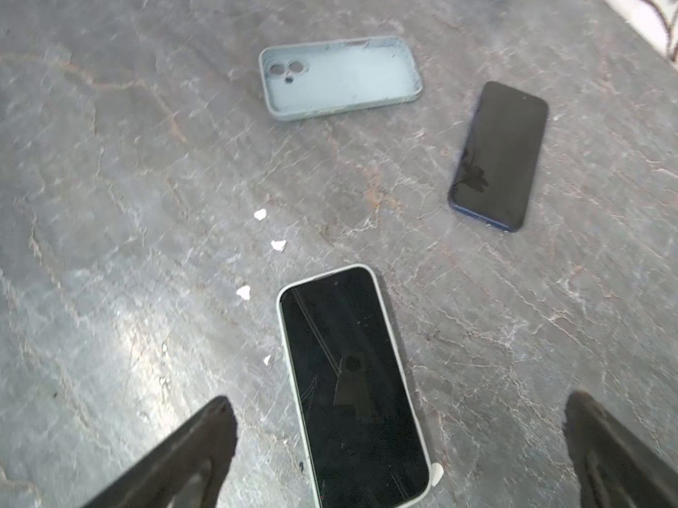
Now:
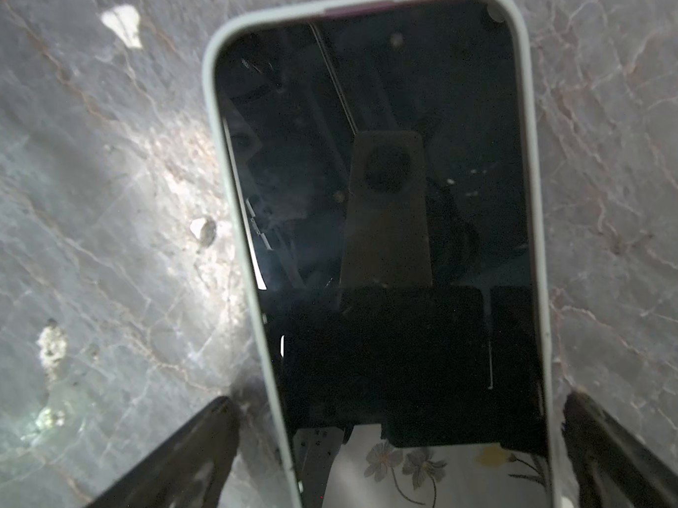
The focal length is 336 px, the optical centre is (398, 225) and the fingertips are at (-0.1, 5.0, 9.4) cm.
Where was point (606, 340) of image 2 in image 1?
[434, 377]
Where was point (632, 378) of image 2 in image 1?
[450, 393]
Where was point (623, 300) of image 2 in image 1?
[436, 358]
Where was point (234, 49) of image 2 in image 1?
[283, 293]
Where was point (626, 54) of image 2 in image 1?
[412, 272]
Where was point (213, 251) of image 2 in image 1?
[274, 366]
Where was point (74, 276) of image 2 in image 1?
[215, 391]
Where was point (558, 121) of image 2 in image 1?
[395, 297]
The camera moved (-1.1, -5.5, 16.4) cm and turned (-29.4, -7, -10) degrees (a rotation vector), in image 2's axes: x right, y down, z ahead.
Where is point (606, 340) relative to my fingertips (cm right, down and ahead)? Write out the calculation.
In image 1: (434, 377)
Lens distortion: small
Corrected for the turn = (434, 377) rotated by (29.4, 7, 10) degrees = (461, 204)
Parallax in x = 461 - 606 = -145 px
Pixels from centre = 461 - 398 = 63 px
Depth = (focal length * move right - pixels from centre * move ahead) / parallax = (336 * (-1.1) - 63 * 16.4) / (-145) = (-369.6 - 1033.2) / (-145) = -1402.8 / (-145) = 9.7 cm
Right of the camera: about 6.0 cm
Down from the camera: about 3.1 cm
Offset = (right, down, depth) - fingertips = (6.0, 3.1, 9.7) - (-0.1, 5.0, 9.4) = (6.1, -1.9, 0.3) cm
Would the fingertips close on that exact spot? no
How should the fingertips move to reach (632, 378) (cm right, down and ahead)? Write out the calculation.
In image 1: (450, 393)
Lens distortion: small
Corrected for the turn = (450, 393) rotated by (29.4, 7, 10) degrees = (472, 220)
Parallax in x = 472 - 632 = -160 px
Pixels from centre = 472 - 398 = 74 px
Depth = (focal length * move right - pixels from centre * move ahead) / parallax = (336 * (-1.1) - 74 * 16.4) / (-160) = (-369.6 - 1213.6) / (-160) = -1583.2 / (-160) = 9.9 cm
Right of the camera: about 6.9 cm
Down from the camera: about 4.2 cm
Offset = (right, down, depth) - fingertips = (6.9, 4.2, 9.9) - (-0.1, 5.0, 9.4) = (7.0, -0.8, 0.5) cm
Would the fingertips close on that exact spot? no
